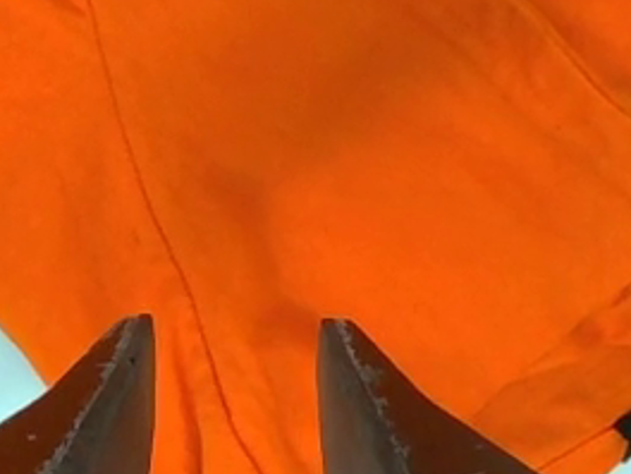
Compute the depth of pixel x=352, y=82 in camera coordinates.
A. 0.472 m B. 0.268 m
B
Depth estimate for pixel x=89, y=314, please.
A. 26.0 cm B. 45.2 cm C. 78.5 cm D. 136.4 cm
A
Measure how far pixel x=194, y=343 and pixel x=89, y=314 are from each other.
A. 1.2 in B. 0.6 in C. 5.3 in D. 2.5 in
A
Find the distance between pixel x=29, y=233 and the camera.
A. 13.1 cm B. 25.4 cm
B
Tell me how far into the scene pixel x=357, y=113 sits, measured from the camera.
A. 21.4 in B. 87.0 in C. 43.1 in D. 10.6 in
D
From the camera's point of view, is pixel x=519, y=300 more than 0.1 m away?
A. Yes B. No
A
